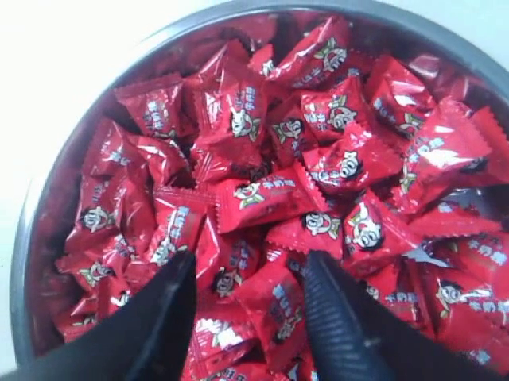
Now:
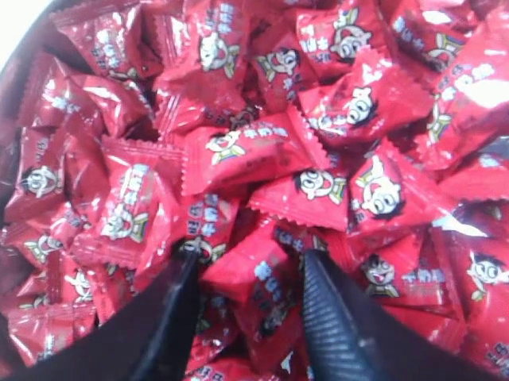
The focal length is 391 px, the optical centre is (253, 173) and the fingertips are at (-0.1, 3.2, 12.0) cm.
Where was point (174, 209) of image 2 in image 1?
[210, 243]
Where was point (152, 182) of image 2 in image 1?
[192, 220]
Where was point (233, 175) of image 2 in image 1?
[255, 217]
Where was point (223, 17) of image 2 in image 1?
[248, 97]
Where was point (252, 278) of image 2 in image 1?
[270, 296]
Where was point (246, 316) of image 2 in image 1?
[264, 327]
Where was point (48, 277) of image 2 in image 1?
[98, 299]
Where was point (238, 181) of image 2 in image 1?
[259, 221]
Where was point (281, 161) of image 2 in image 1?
[291, 206]
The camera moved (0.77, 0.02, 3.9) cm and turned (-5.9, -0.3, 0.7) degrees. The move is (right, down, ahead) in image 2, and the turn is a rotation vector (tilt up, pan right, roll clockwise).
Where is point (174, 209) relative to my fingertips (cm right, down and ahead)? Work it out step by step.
Same point in image 1: (210, 243)
Lens distortion: small
Without the rotation = (210, 243) rotated by (5.9, 0.3, -0.7) degrees = (213, 203)
Disparity in x = 213 - 174 = 39 px
Pixels from centre = 213 - 253 = -40 px
Depth = (focal length × move right - pixels from centre × move ahead) / disparity = (391 × 0.77 - (-40) × 3.9) / 39 = (301.07 - (-156)) / 39 = 457.07 / 39 = 11.7 cm
Right of the camera = (x - centre x) × depth / focal length = (174 - 253) × 11.7 / 391 = -2.4 cm
Down from the camera = (y - centre y) × depth / focal length = (209 - 173) × 11.7 / 391 = 1.1 cm
From the fingertips = (right, down, depth) - fingertips = (-2.4, 1.1, 11.7) - (-0.1, 3.2, 12.0) = (-2.3, -2.1, -0.3) cm
Between the fingers? no
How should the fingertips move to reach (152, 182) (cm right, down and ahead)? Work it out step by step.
Same point in image 1: (192, 220)
Lens distortion: small
Without the rotation = (192, 220) rotated by (5.9, 0.3, -0.7) degrees = (195, 180)
Disparity in x = 195 - 152 = 43 px
Pixels from centre = 195 - 253 = -58 px
Depth = (focal length × move right - pixels from centre × move ahead) / disparity = (391 × 0.77 - (-58) × 3.9) / 43 = (301.07 - (-226.2)) / 43 = 527.27 / 43 = 12.3 cm
Right of the camera = (x - centre x) × depth / focal length = (152 - 253) × 12.3 / 391 = -3.2 cm
Down from the camera = (y - centre y) × depth / focal length = (182 - 173) × 12.3 / 391 = 0.3 cm
From the fingertips = (right, down, depth) - fingertips = (-3.2, 0.3, 12.3) - (-0.1, 3.2, 12.0) = (-3.1, -2.9, 0.3) cm
Between the fingers? no
